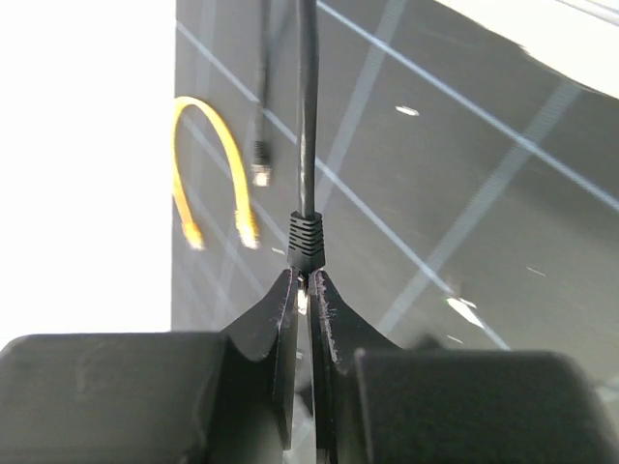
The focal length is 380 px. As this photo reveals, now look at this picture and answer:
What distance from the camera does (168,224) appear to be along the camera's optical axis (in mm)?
675

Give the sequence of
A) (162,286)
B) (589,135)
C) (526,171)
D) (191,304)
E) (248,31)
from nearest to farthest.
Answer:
(589,135)
(526,171)
(248,31)
(191,304)
(162,286)

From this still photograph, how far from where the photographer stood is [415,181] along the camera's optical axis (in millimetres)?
243

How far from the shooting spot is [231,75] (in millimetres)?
375

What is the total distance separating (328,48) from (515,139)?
0.146 m

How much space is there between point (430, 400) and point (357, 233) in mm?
270

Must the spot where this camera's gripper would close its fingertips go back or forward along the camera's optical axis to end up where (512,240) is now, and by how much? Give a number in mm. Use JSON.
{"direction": "forward", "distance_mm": 56}

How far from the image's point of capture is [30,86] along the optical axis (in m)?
0.415

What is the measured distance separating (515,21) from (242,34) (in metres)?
0.243

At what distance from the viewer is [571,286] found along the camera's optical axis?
0.189 m

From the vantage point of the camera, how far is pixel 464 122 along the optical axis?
0.207 metres

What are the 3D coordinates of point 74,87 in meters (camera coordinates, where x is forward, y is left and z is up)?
(0.442, 0.278, 0.170)

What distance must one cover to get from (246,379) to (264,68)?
1.079 feet

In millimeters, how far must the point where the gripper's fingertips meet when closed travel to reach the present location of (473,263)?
128

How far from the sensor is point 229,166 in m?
0.432

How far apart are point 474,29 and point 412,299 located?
0.174 metres

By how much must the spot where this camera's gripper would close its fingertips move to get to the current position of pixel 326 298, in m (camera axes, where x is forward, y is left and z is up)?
(-0.040, -0.007, -0.001)

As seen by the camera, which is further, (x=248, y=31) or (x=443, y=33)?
(x=248, y=31)

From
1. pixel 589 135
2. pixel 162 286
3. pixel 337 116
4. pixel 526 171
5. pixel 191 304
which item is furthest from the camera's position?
pixel 162 286

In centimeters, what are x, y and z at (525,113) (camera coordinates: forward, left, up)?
(18.2, -10.4, 5.7)

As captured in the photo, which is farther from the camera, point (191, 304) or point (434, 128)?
point (191, 304)

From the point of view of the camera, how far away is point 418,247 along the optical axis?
0.257 meters

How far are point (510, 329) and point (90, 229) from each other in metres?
0.603

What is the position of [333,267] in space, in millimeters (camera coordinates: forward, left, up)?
(336, -20, -32)

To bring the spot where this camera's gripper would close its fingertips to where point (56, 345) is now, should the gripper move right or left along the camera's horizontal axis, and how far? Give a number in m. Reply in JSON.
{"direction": "left", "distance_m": 0.020}

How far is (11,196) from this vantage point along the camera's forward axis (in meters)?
0.484

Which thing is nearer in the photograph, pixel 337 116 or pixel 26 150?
pixel 337 116
